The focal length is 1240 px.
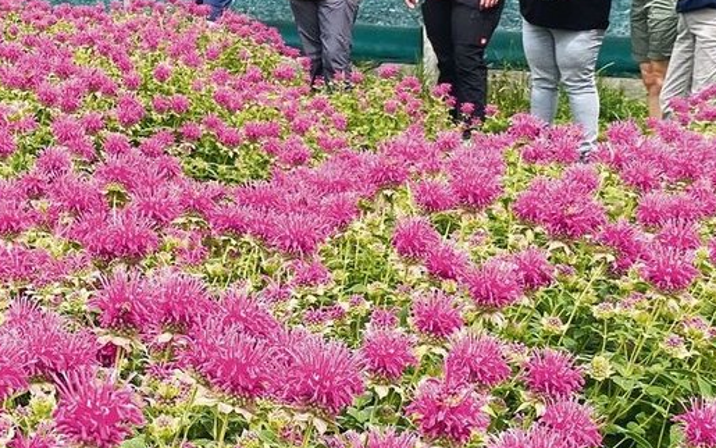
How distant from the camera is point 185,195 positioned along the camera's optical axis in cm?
373

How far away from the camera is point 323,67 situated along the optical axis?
9.09 meters

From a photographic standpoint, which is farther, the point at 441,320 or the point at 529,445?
the point at 441,320

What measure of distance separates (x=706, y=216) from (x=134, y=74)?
318cm

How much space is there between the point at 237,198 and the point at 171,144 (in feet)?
5.75

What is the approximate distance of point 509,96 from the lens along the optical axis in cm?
1093

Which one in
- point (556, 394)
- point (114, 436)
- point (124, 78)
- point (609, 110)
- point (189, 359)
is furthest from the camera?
point (609, 110)

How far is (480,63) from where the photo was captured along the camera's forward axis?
8393 millimetres

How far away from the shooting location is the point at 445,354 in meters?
2.80

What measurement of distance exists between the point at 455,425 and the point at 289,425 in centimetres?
31

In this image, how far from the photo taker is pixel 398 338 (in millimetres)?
2613

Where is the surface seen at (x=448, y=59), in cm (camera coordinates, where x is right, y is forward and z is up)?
(59, 860, 110)

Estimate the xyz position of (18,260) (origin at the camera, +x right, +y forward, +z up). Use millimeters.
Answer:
(-814, 2924, -86)

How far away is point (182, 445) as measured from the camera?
7.55ft

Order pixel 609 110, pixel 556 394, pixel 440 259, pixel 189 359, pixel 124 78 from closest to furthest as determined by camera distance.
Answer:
pixel 189 359 → pixel 556 394 → pixel 440 259 → pixel 124 78 → pixel 609 110

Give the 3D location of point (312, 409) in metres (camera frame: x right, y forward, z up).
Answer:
(-0.08, 2.22, -0.33)

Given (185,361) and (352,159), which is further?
(352,159)

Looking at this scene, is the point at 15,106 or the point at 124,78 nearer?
the point at 15,106

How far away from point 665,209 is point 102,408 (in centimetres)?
254

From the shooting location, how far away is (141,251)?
116 inches

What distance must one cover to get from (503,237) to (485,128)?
12.3ft

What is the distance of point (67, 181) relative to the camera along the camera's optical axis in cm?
363

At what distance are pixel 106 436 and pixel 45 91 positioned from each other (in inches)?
150
